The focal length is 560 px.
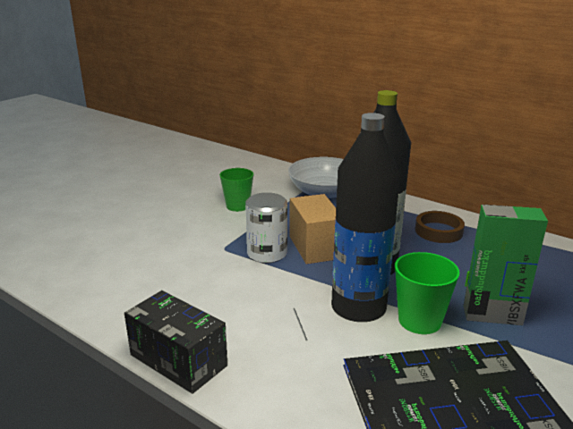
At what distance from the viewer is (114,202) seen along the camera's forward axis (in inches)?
48.61

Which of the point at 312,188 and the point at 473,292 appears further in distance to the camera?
the point at 312,188

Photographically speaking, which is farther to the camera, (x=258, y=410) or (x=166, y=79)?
(x=166, y=79)

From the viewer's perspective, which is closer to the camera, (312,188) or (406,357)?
(406,357)

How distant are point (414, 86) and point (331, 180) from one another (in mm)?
329

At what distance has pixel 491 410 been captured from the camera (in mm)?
684

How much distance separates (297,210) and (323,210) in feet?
0.154

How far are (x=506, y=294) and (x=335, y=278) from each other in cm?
25.3

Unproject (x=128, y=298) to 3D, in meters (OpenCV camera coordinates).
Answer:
(-0.257, 0.137, 0.910)

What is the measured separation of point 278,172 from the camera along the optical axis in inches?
54.72

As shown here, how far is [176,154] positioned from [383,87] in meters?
0.574

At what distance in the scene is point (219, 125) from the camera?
1854 mm

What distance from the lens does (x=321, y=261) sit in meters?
1.011

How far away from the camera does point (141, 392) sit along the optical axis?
1.805m

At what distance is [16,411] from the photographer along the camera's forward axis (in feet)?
5.685

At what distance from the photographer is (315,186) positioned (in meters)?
1.196

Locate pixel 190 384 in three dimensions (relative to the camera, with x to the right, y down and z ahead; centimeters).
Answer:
(-12.3, 21.8, 71.6)
